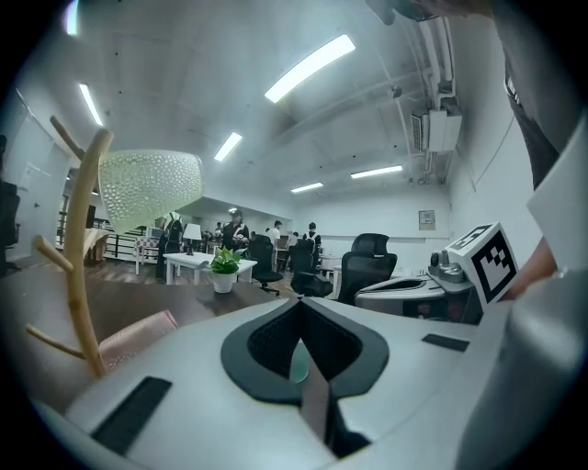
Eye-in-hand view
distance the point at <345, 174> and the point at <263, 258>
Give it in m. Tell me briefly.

About 3.57 metres.

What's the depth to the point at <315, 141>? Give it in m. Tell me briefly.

3.02 metres from the camera.

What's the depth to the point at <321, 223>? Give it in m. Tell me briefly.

About 5.30 metres.

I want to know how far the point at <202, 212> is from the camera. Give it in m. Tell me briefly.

It's 4.50 metres away.

